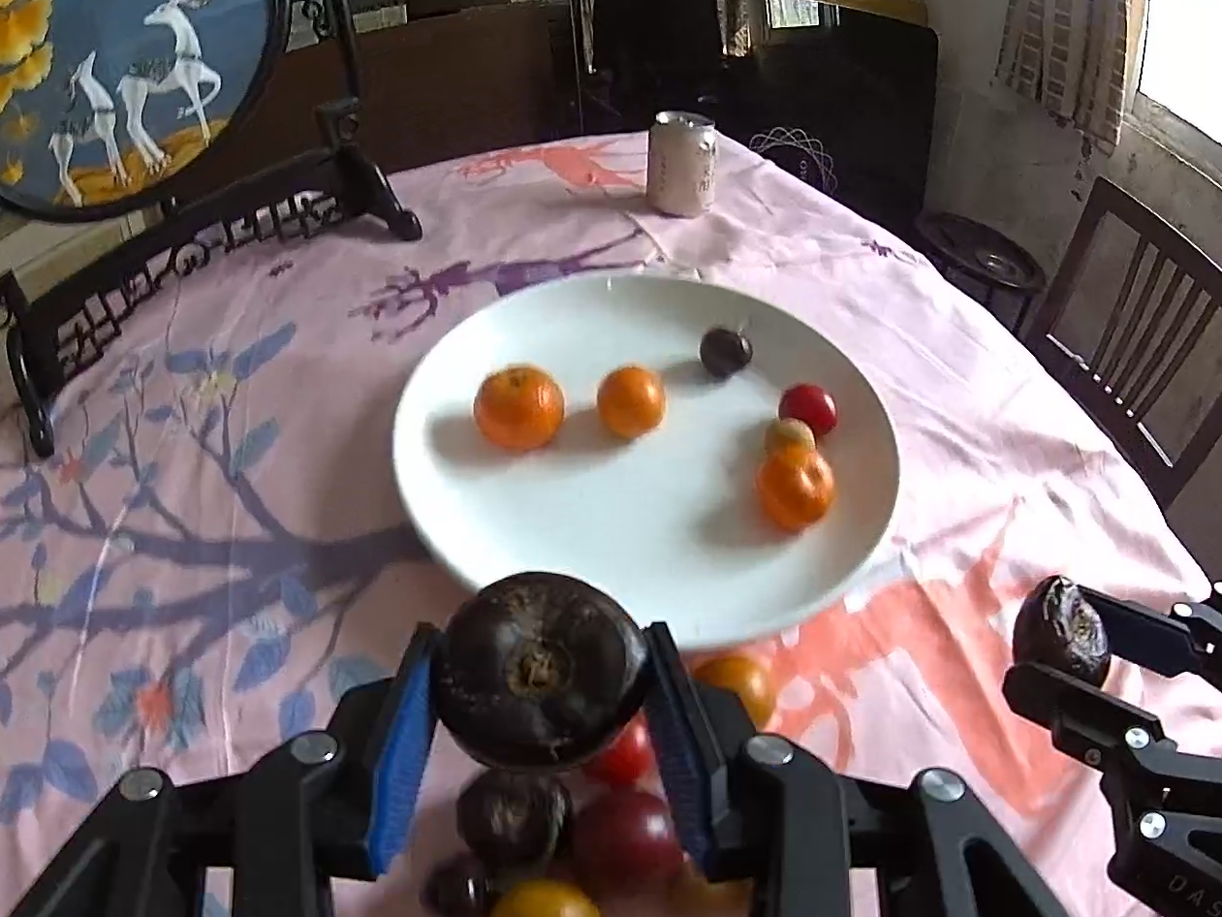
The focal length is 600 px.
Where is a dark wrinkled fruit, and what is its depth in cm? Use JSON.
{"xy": [541, 658], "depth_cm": 10.6}
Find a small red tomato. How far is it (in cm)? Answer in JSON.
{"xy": [810, 404], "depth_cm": 28.5}
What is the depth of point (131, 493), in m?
0.320
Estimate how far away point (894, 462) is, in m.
0.253
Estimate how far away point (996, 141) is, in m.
0.994
